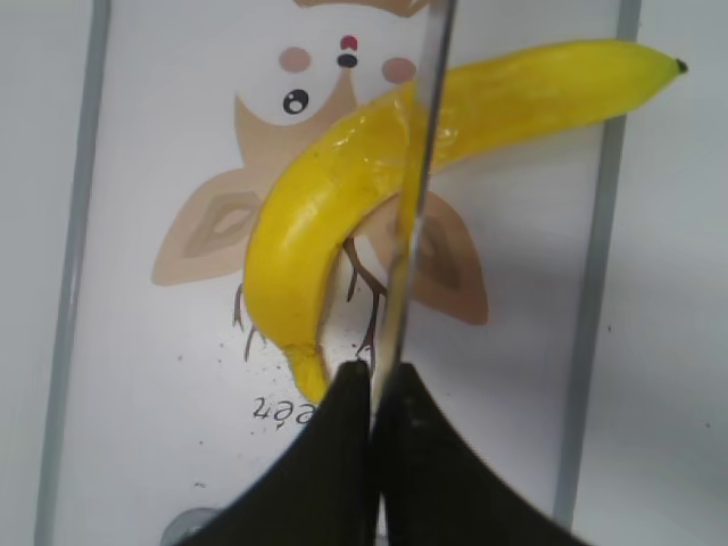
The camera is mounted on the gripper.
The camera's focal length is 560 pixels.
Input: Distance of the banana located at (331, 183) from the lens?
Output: 7.7 inches.
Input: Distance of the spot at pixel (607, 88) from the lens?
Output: 7.7 inches.
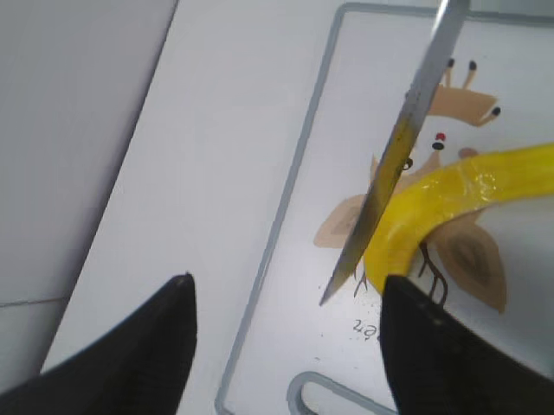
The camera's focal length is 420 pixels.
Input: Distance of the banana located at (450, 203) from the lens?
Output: 11.0 inches.
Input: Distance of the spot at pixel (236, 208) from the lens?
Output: 14.7 inches.
